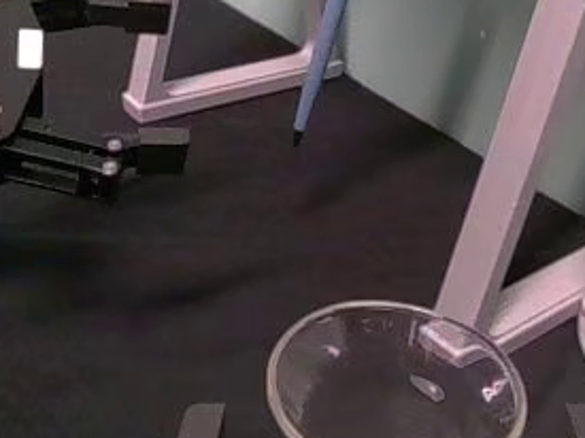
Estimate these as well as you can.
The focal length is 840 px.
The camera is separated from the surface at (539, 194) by 48 centimetres.
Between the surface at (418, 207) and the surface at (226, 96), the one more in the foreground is the surface at (418, 207).
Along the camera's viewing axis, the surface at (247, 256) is 42 centimetres out.
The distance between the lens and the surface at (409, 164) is 51 centimetres.
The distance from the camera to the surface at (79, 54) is 62 centimetres.
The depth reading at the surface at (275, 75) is 59 centimetres.
